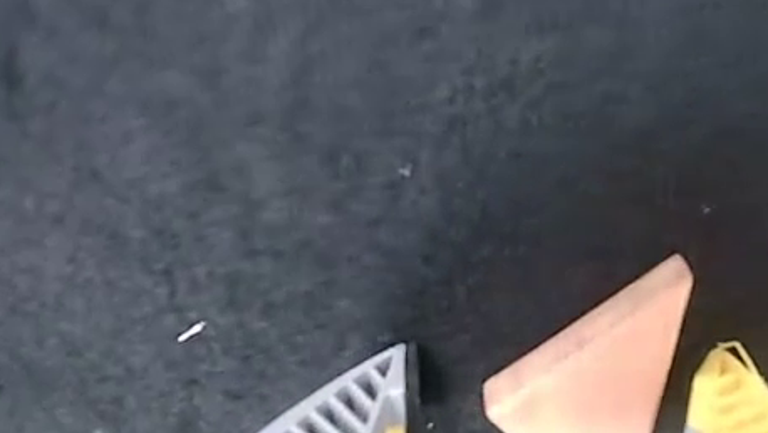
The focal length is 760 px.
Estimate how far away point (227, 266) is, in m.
0.103
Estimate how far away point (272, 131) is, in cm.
9.4
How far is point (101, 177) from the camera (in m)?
0.097
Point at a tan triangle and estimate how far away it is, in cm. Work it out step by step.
Location: (592, 393)
Opposite edges: (516, 361), (660, 400)
Span in pixels = √((660 − 516)² + (400 − 361)²) = 149 px
Physical span ≈ 2.2 cm
Distance = focal length × physical span ÷ span in pixels = 760 × 2.2 ÷ 149 = 11.2 cm
